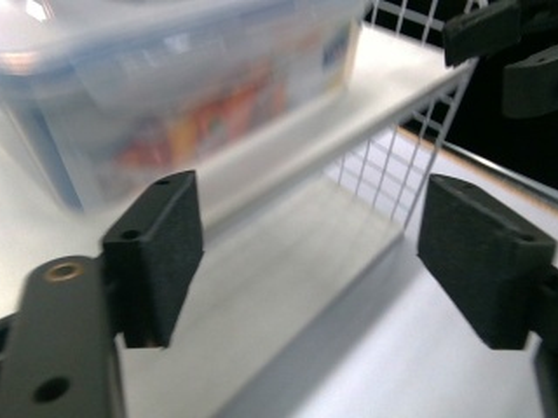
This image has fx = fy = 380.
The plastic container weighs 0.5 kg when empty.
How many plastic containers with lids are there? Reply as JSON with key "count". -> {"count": 1}
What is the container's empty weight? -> 0.5 kg
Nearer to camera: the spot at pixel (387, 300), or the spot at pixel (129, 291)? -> The spot at pixel (129, 291)
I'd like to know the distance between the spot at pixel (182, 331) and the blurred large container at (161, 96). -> 23.3 centimeters
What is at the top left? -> It is a translucent plastic container with a lid, blurred by closeness or motion.
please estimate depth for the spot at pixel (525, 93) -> 15.7 centimeters
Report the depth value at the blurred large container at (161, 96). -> 14.1 centimeters
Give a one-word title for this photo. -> Shelf
